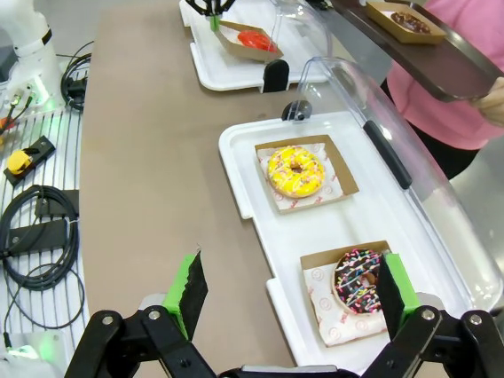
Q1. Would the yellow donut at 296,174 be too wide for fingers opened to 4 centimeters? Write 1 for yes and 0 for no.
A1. 1

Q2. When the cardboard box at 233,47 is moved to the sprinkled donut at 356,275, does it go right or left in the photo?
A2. Right.

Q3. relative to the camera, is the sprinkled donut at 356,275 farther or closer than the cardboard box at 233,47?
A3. Closer.

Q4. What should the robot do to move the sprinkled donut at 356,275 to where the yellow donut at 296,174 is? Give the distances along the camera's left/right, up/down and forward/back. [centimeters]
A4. Left 7.8 centimeters, then up 13.7 centimeters, then forward 9.5 centimeters.

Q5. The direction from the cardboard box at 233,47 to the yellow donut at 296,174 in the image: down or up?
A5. Down.

